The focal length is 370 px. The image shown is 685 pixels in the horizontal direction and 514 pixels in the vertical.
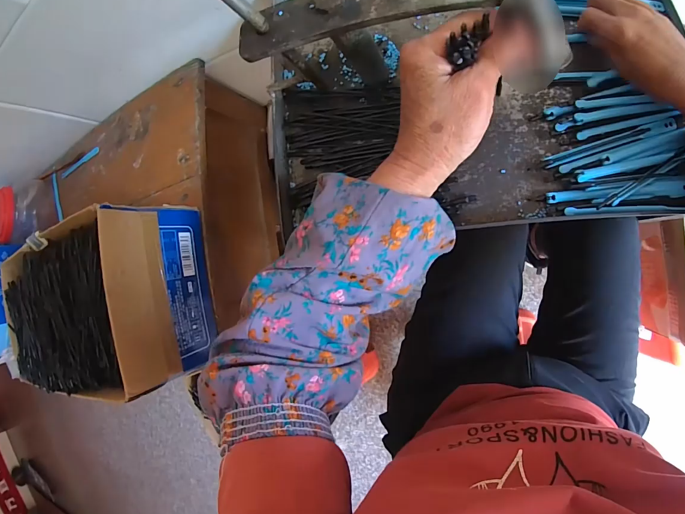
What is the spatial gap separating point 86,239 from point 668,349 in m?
0.967

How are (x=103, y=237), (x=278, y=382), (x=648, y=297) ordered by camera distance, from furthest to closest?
1. (x=648, y=297)
2. (x=103, y=237)
3. (x=278, y=382)

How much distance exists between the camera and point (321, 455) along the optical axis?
21.3 cm

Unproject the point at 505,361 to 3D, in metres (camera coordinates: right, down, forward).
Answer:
(0.186, 0.119, 0.382)

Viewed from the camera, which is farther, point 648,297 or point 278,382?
point 648,297

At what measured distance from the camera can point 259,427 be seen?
0.216m

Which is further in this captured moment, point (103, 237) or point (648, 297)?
point (648, 297)

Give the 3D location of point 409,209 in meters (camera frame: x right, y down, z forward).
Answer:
(0.040, -0.030, 0.222)

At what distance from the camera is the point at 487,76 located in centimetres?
18.2

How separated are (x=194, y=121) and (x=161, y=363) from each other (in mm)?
306

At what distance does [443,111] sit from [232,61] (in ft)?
1.573

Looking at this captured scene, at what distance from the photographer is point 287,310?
23.8cm

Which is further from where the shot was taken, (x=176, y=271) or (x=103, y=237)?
(x=176, y=271)

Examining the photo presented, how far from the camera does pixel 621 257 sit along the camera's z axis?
327mm

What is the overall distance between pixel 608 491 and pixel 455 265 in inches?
11.88

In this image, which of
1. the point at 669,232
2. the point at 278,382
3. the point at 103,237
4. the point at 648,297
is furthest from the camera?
the point at 648,297

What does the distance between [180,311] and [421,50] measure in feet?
1.150

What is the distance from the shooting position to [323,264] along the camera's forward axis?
233mm

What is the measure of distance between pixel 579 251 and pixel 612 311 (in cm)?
8.4

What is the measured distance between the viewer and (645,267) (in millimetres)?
453

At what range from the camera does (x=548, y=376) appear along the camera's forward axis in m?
0.350

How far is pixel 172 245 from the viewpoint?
38.6 centimetres

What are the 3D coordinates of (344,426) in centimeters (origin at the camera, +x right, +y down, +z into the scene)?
(-0.5, 51.8, 104.9)
